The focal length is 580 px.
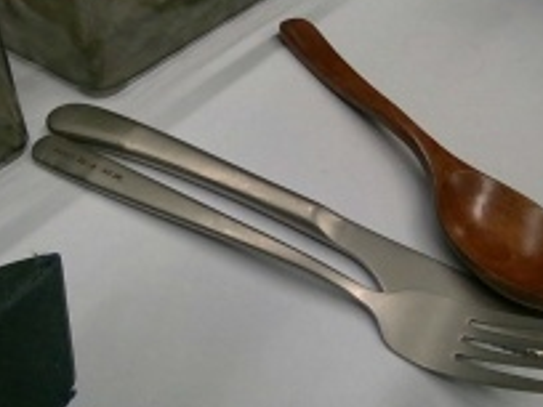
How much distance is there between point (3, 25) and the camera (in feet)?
0.790

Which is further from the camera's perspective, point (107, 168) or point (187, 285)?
point (107, 168)

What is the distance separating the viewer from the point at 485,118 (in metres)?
0.247

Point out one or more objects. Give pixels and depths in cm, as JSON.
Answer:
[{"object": "glossy reddish-brown wooden spoon", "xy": [477, 203], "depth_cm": 19.0}, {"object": "stainless steel fork", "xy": [360, 283], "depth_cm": 18.1}]

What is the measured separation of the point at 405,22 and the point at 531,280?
0.576 feet

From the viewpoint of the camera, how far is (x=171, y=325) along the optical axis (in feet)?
0.544

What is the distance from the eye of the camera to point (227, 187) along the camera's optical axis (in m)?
0.202

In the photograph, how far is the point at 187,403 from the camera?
150 mm

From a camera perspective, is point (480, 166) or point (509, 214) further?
point (480, 166)

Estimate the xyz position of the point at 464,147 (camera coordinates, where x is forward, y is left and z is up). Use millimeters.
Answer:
(232, -79, 23)

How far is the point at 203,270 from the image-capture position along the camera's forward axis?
0.180m

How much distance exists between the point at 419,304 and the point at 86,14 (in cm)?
15.2

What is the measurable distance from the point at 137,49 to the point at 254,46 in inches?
2.32

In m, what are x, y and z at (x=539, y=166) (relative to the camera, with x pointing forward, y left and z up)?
(0.228, -0.108, 0.015)

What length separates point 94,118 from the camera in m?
0.219

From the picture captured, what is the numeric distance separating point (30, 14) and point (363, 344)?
174 millimetres

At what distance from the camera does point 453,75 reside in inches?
10.61
